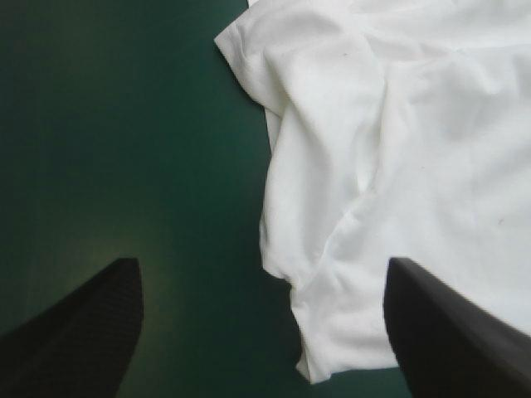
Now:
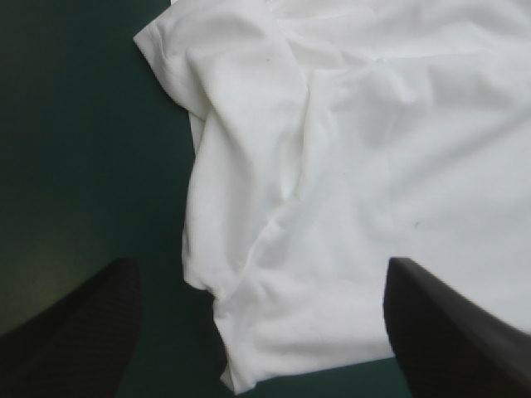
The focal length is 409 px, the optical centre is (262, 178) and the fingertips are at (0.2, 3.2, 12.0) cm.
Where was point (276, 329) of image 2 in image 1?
[351, 322]
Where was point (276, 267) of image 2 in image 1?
[352, 259]
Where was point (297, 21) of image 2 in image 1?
[374, 15]
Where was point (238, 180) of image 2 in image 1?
[315, 172]
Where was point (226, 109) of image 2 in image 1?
[305, 104]
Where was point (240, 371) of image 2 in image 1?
[316, 361]
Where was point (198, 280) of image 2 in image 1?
[276, 269]
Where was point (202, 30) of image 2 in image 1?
[280, 28]
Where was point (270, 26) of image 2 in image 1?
[348, 22]
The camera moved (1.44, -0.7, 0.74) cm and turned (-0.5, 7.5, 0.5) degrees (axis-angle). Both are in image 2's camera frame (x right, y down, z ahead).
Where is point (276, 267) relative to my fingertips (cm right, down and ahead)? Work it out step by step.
Match in image 1: (352, 259)
Lens distortion: small
Without the rotation = (352, 259) rotated by (0.5, -7.5, -0.5) degrees = (298, 253)
Parallax in x = 298 - 276 = 22 px
Pixels from centre = 298 - 262 = 36 px
Depth = (focal length * move right - pixels from centre * move ahead) / parallax = (409 * 1.44 - 36 * 0.74) / 22 = (588.96 - 26.64) / 22 = 562.32 / 22 = 25.6 cm
Right of the camera = (x - centre x) * depth / focal length = (276 - 262) * 25.6 / 409 = 0.9 cm
Down from the camera = (y - centre y) * depth / focal length = (267 - 178) * 25.6 / 409 = 5.6 cm
Offset = (right, down, depth) - fingertips = (0.9, 5.6, 25.6) - (0.2, 3.2, 12.0) = (0.7, 2.4, 13.6) cm
Between the fingers? no
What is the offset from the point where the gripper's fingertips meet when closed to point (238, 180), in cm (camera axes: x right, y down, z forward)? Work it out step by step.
Match in image 1: (315, 172)
Lens distortion: small
Without the rotation = (315, 172) rotated by (0.5, -7.5, -0.5) degrees = (261, 168)
Parallax in x = 261 - 238 = 23 px
Pixels from centre = 261 - 262 = -1 px
Depth = (focal length * move right - pixels from centre * move ahead) / parallax = (409 * 1.44 - (-1) * 0.74) / 23 = (588.96 - (-0.74)) / 23 = 589.7 / 23 = 25.6 cm
Right of the camera = (x - centre x) * depth / focal length = (238 - 262) * 25.6 / 409 = -1.5 cm
Down from the camera = (y - centre y) * depth / focal length = (180 - 178) * 25.6 / 409 = 0.1 cm
Offset = (right, down, depth) - fingertips = (-1.5, 0.1, 25.6) - (0.2, 3.2, 12.0) = (-1.7, -3.1, 13.6) cm
Between the fingers? no
